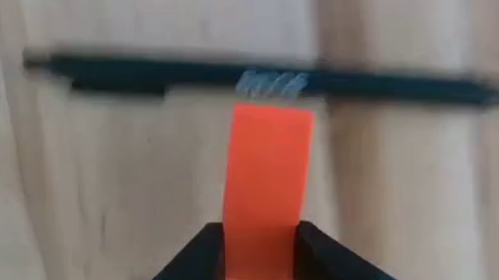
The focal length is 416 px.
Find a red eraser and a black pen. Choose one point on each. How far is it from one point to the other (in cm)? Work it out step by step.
Red eraser: pixel (269, 182), depth ≈ 9.6 cm
Black pen: pixel (253, 77), depth ≈ 12.5 cm
Gap in the image plane ≈ 3.1 cm
Depth gap = 12.5 - 9.6 = 2.9 cm
Straight-line distance = sqrt(gap in the image plane^2 + depth gap^2) = sqrt(3.1^2 + 2.9^2) = 4.2 cm
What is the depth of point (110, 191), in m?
0.134
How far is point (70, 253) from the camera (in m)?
0.138
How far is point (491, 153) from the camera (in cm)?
12.7
